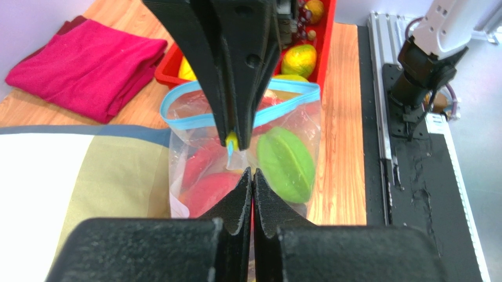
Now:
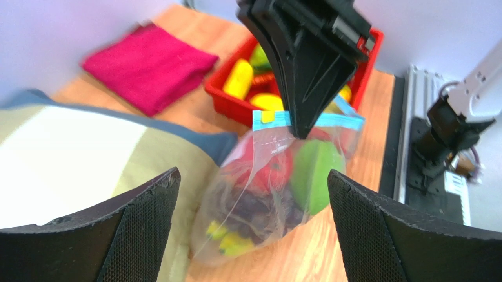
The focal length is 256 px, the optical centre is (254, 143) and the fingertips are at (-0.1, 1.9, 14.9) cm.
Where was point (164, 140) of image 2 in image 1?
[117, 146]
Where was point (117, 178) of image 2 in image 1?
[68, 203]
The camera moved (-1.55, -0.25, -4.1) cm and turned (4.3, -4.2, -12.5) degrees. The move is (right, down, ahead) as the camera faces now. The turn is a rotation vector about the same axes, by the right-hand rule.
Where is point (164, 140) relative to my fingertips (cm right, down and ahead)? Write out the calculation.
In image 1: (117, 146)
Lens distortion: small
Corrected for the turn = (117, 146) rotated by (-4.3, 4.2, 12.5) degrees = (141, 138)
Disparity in x = 141 - 164 = -23 px
Pixels from centre = 141 - 254 = -113 px
Depth = (focal length * move right - pixels from centre * move ahead) / disparity = (256 * (-1.55) - (-113) * (-4.1)) / (-23) = (-396.8 - 463.3) / (-23) = -860.1 / (-23) = 37.4 cm
Right of the camera = (x - centre x) * depth / focal length = (164 - 254) * 37.4 / 256 = -13.1 cm
Down from the camera = (y - centre y) * depth / focal length = (140 - 143) * 37.4 / 256 = -0.4 cm
Offset = (right, down, depth) - fingertips = (-13.1, -0.4, 37.4) - (-0.1, 1.9, 14.9) = (-13.0, -2.3, 22.5) cm
If I closed now, would that point be between the fingertips? no
